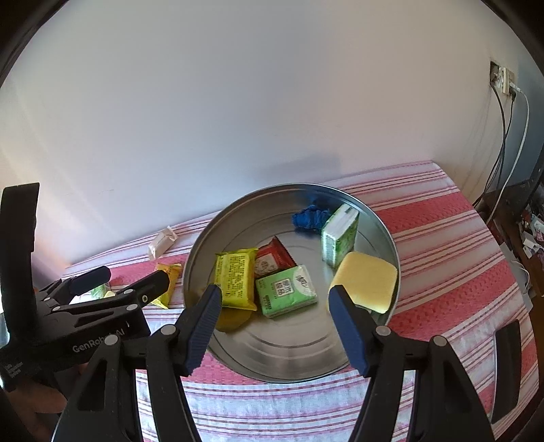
Query: How do point (223,371) and point (369,124) compare, which is closer to the camera? Answer in a sentence.
Result: It's point (223,371).
Query: So how far is the striped cloth at (442,245) from point (369,124)? Tell me briefly.
Result: Roughly 22.4cm.
Query: Quick one: depth of the striped cloth at (442,245)? Tell me briefly.
Result: 23.9cm, roughly.
Query: Point (385,291) or point (201,271), farther from camera? Answer in a sentence.
Result: That would be point (201,271).
